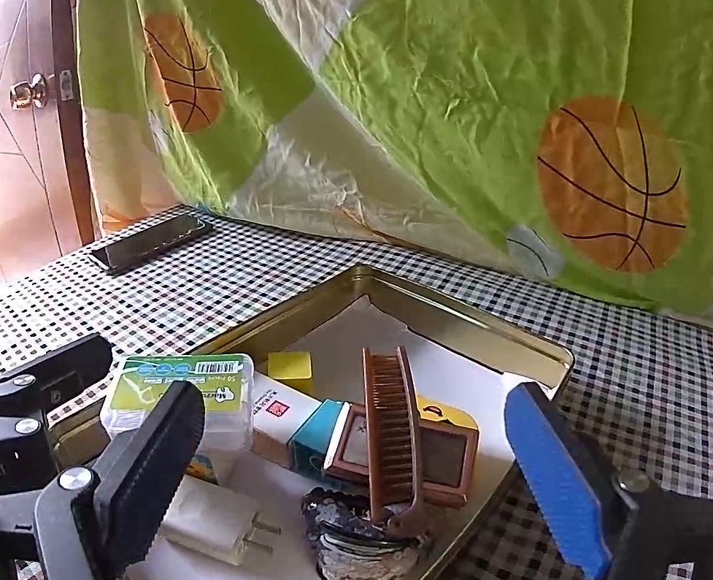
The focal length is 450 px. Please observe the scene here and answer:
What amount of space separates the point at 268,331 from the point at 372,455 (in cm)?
15.4

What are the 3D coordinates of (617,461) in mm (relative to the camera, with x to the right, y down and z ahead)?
(176, 119, 252)

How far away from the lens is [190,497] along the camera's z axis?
0.20m

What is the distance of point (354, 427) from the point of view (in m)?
0.22

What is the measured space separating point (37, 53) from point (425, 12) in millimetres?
677

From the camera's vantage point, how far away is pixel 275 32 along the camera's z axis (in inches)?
17.23

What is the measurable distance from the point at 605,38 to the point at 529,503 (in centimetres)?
35.2

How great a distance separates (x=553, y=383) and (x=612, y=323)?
0.495ft

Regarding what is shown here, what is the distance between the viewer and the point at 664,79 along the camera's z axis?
0.906ft

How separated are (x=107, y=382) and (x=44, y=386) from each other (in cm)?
22.2

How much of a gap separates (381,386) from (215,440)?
8.5 centimetres

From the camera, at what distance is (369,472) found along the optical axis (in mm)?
188

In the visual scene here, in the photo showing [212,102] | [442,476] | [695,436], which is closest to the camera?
[442,476]

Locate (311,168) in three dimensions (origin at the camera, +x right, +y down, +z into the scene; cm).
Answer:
(-5.1, -13.8, 49.6)

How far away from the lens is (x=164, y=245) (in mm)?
510

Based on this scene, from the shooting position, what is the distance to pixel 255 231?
0.56m

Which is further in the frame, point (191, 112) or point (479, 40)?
point (191, 112)

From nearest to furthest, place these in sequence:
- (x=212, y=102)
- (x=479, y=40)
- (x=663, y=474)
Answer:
(x=663, y=474), (x=479, y=40), (x=212, y=102)

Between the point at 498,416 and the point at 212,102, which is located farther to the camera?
the point at 212,102

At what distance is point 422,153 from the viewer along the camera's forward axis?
425mm

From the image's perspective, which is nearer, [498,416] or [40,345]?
[498,416]

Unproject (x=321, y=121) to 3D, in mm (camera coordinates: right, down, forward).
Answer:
(-38, -184, 468)

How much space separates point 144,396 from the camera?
204mm
